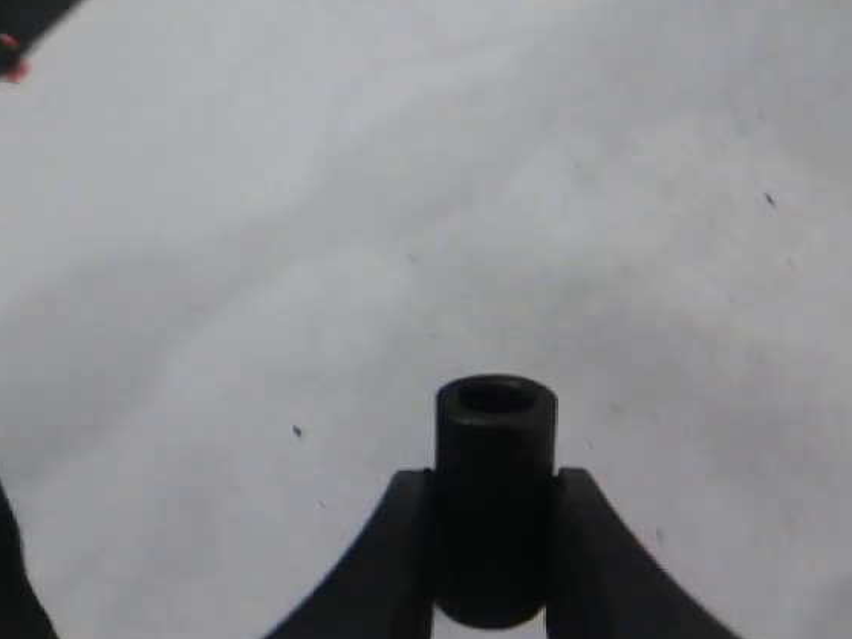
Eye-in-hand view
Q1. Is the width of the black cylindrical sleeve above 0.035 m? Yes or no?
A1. No

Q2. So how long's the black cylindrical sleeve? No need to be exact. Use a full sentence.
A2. Based on the photo, the length of the black cylindrical sleeve is estimated at 0.04 m.

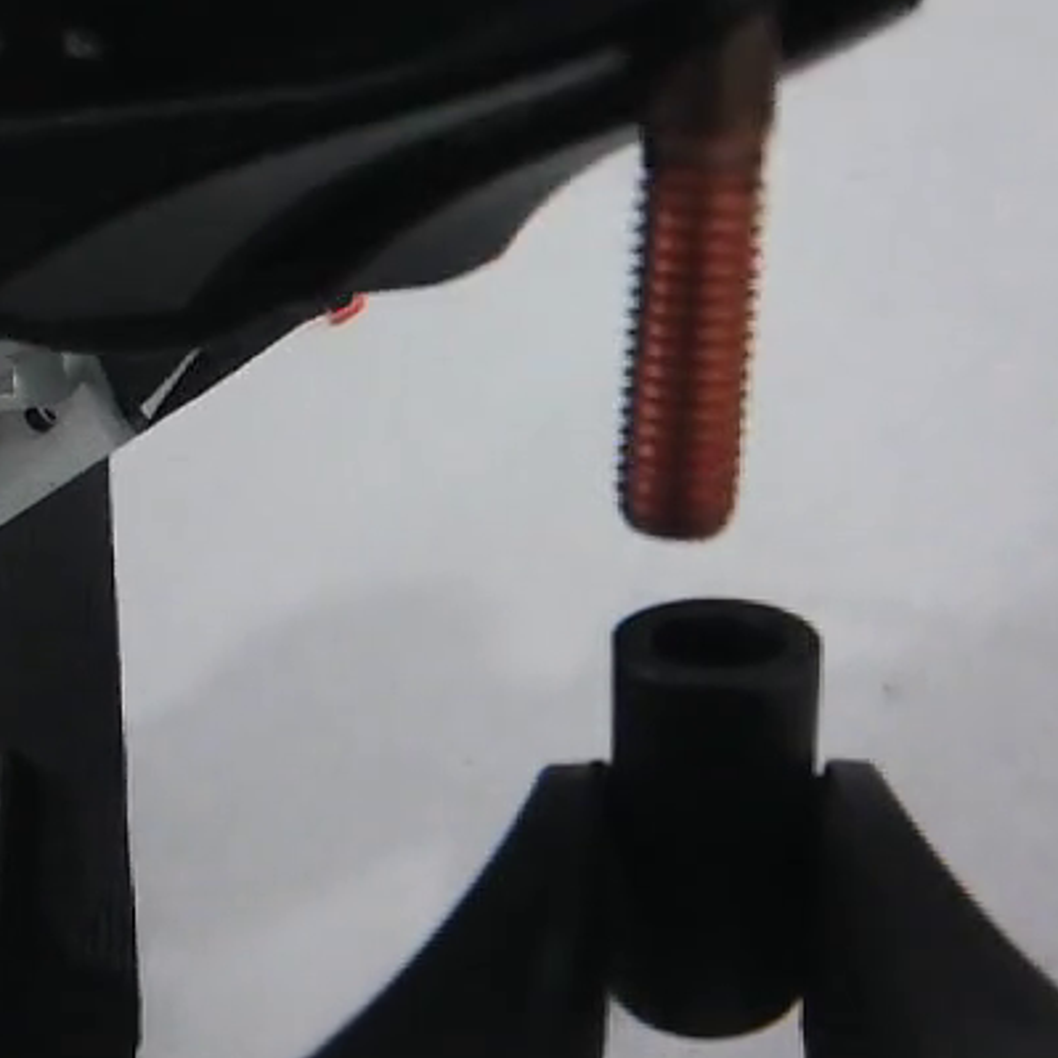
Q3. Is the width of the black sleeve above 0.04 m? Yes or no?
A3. No

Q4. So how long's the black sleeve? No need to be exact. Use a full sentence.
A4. Based on the photo, the length of the black sleeve is estimated at 0.04 m.

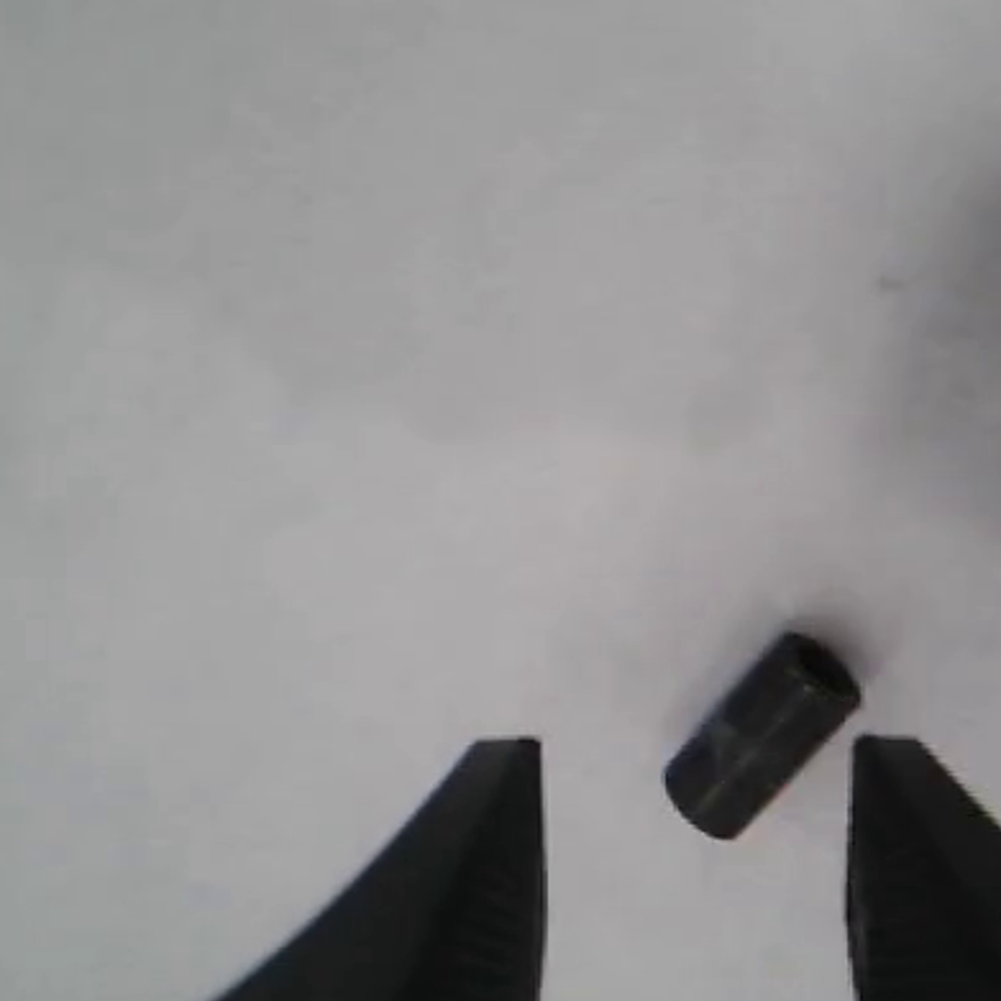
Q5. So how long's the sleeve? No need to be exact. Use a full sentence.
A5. Based on the photo, the length of the sleeve is estimated at 0.04 m.

